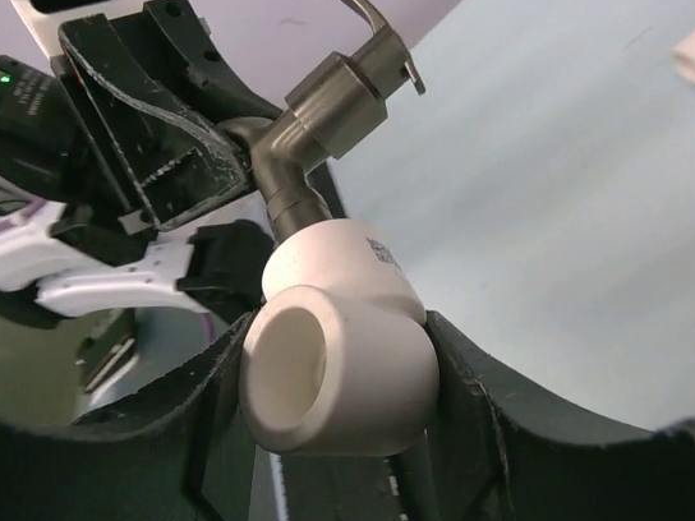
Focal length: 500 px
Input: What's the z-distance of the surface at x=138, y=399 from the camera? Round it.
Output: About 8 centimeters
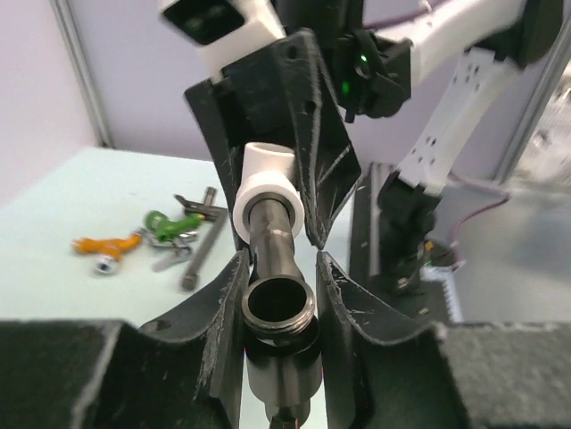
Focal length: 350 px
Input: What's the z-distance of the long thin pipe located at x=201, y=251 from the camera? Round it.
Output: About 58 centimeters
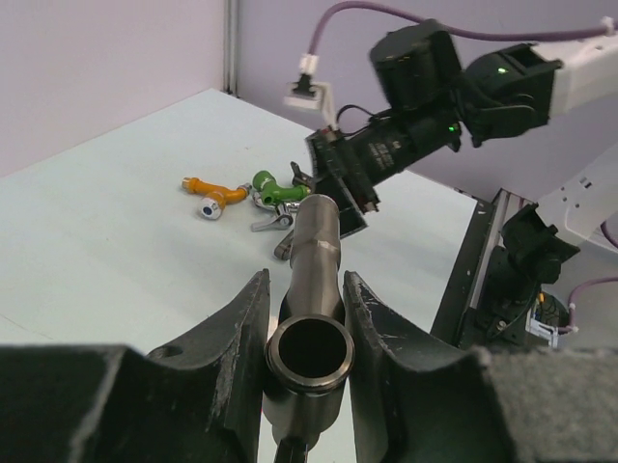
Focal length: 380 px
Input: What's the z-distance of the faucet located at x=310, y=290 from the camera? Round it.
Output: About 12 centimeters
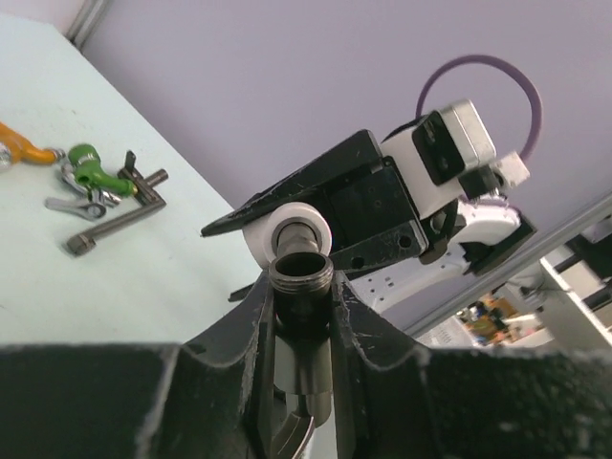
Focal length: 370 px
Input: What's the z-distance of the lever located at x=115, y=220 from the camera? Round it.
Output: About 51 centimeters
